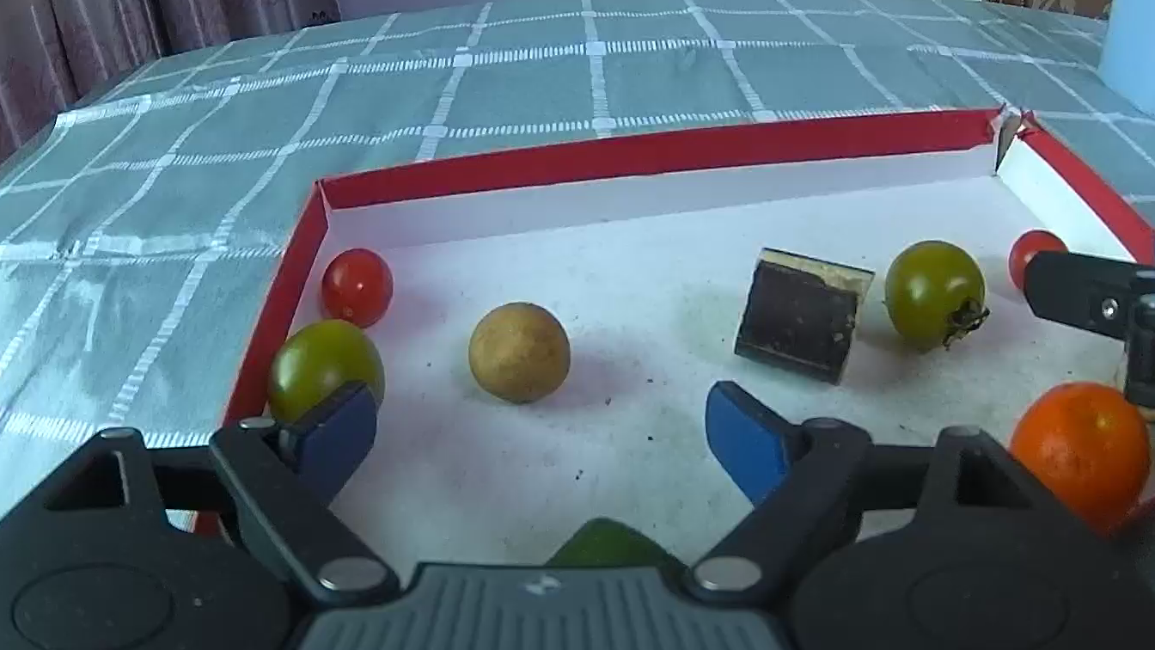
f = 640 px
Q1. If the green tomato seen at (327, 356) were turned to face the tan round fruit seen at (518, 348), would it be facing to the left or right in the photo?
A1. Right

Q2. To tow the green tomato seen at (327, 356) over to the orange fruit seen at (1077, 437), which way should the robot drag it, left or right?
A2. Right

Q3. If a vertical line is drawn on the image halfway between the orange fruit seen at (1077, 437) and the small red tomato seen at (356, 285), is the orange fruit seen at (1077, 437) to its right or left?
A3. Right

